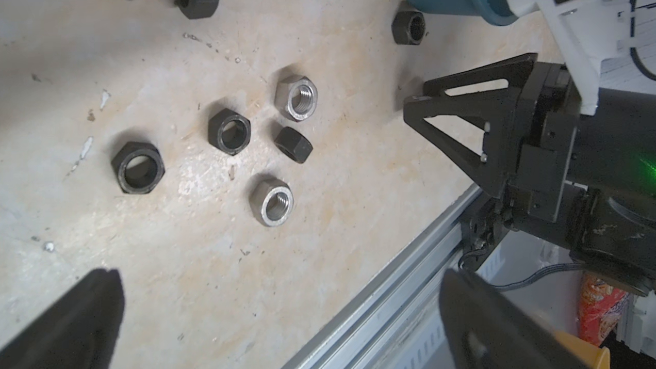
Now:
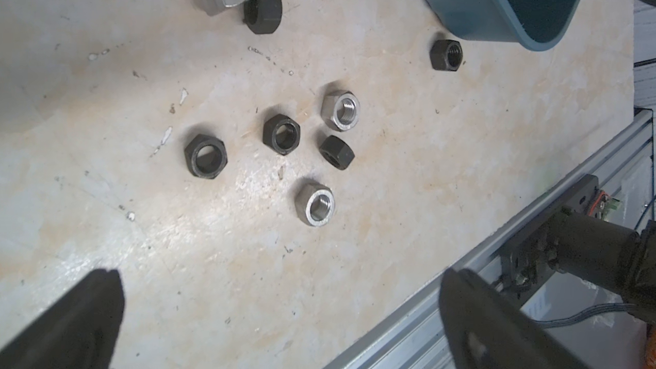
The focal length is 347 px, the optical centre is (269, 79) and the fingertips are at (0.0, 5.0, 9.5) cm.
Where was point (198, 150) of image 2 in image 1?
[127, 162]
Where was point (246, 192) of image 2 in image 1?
[192, 199]
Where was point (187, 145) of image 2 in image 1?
[114, 156]
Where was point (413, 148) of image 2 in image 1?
[375, 128]
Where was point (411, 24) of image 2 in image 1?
out of view
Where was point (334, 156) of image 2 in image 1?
[291, 150]
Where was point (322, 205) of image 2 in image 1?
[279, 202]
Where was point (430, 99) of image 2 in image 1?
[392, 75]
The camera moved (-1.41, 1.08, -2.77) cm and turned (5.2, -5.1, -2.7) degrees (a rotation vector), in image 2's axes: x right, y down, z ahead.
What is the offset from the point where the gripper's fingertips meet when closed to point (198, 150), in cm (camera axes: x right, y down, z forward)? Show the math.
Same point in image 1: (127, 162)
Lens distortion: small
Without the rotation = (127, 162) rotated by (-5.2, 5.1, 2.7) degrees = (154, 187)
Parallax in x = 154 - 198 = -44 px
Pixels from centre = 154 - 269 = -115 px
Depth = (focal length × move right - pixels from centre × move ahead) / parallax = (347 × (-1.41) - (-115) × (-2.77)) / (-44) = (-489.27 - 318.55) / (-44) = -807.82 / (-44) = 18.4 cm
Right of the camera ≈ -3.8 cm
Down from the camera ≈ 3.5 cm
From the fingertips = (right, down, depth) - fingertips = (-3.8, 3.5, 18.4) - (0.0, 5.0, 9.5) = (-3.8, -1.5, 8.9) cm
If I closed now, would that point be between the fingertips? no
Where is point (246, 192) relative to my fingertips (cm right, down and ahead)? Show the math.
Same point in image 1: (192, 199)
Lens distortion: small
Without the rotation = (192, 199) rotated by (-5.2, 5.1, 2.7) degrees = (215, 230)
Parallax in y = 230 - 192 = 38 px
Pixels from centre = 230 - 79 = 151 px
Depth = (focal length × move down - pixels from centre × move ahead) / parallax = (347 × 1.08 - 151 × (-2.77)) / 38 = (374.76 - (-418.27)) / 38 = 793.03 / 38 = 20.9 cm
Right of the camera ≈ -1.4 cm
Down from the camera ≈ 6.3 cm
From the fingertips = (right, down, depth) - fingertips = (-1.4, 6.3, 20.9) - (0.0, 5.0, 9.5) = (-1.4, 1.3, 11.4) cm
If I closed now, would that point be between the fingertips? no
